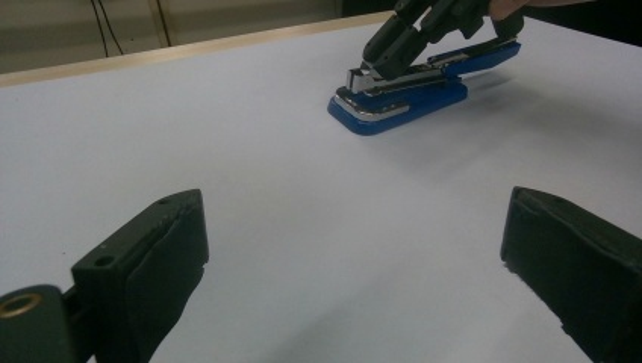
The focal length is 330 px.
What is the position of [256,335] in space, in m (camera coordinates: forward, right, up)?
(0.144, -0.029, -0.068)

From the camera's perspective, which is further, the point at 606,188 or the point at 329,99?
the point at 329,99

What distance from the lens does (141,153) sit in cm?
23.3

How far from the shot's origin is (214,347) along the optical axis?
140 mm

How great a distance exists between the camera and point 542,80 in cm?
35.3

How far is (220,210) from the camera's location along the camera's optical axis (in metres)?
0.196

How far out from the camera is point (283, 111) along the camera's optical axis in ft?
0.931

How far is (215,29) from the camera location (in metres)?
1.399

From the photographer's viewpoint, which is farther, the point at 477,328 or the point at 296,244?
the point at 296,244

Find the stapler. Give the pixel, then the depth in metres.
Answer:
(402,97), 0.278 metres

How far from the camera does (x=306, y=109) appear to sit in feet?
0.941

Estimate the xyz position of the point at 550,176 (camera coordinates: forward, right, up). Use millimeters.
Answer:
(235, 165, 4)

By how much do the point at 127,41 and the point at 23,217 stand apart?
4.238 ft

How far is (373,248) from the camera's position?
7.13 inches

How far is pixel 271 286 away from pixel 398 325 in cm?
6.3

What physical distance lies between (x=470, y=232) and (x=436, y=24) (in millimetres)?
150

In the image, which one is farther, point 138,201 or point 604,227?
point 138,201
